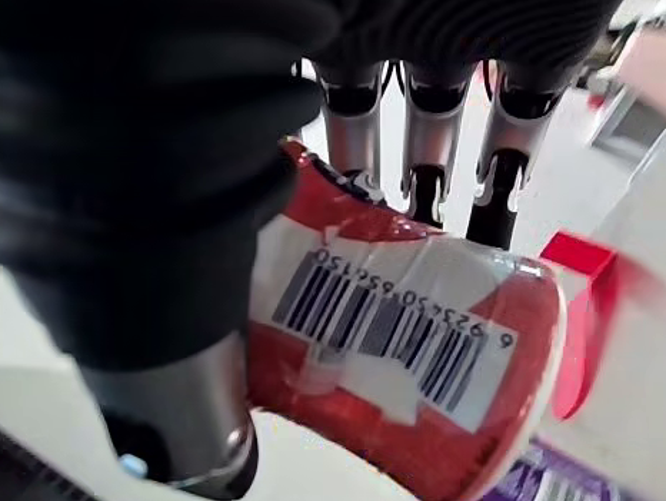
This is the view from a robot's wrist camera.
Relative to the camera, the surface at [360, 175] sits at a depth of 15.5 cm.
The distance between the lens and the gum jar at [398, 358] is 9.2 cm.
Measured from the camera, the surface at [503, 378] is 8.6 cm away.
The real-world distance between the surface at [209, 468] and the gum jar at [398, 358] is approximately 4.3 cm.
